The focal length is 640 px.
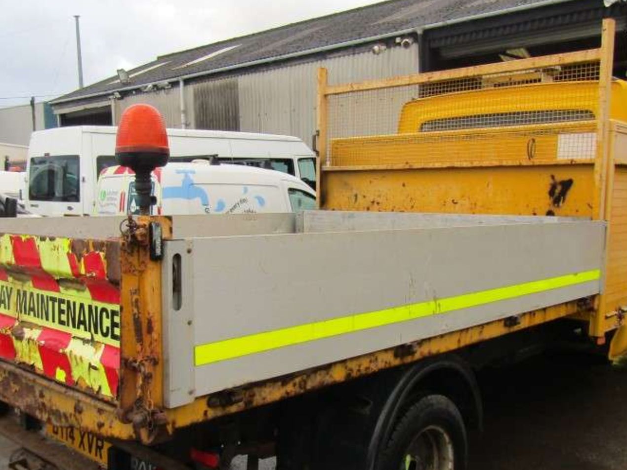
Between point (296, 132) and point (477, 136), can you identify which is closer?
point (477, 136)

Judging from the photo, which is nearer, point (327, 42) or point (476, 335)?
point (476, 335)

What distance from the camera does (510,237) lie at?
3.19m

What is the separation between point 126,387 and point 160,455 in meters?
0.66

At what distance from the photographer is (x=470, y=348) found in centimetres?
358

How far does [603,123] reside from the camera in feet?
14.0

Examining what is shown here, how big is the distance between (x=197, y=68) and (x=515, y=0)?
32.2 feet

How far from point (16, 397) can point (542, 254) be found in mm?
2639

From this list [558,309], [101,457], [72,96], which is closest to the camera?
[101,457]

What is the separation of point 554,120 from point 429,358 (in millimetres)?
2539

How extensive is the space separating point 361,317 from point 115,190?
21.5 ft

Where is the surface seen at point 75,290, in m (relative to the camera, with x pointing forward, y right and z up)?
(2.10, -0.80, -0.19)

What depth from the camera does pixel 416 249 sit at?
2677 millimetres

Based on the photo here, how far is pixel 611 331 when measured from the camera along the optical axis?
4755 mm

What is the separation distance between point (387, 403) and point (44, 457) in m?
1.54

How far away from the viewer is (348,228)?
4.94 m

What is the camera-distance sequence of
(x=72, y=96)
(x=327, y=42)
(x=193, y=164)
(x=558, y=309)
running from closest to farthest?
(x=558, y=309)
(x=193, y=164)
(x=327, y=42)
(x=72, y=96)

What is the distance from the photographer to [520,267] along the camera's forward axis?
3287 mm

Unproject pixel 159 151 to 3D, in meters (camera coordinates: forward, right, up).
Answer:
(2.14, -0.52, 0.28)

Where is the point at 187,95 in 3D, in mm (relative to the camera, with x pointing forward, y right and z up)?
(18736, -3686, 4055)

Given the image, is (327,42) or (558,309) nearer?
(558,309)

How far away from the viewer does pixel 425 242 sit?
107 inches

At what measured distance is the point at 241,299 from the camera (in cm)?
204
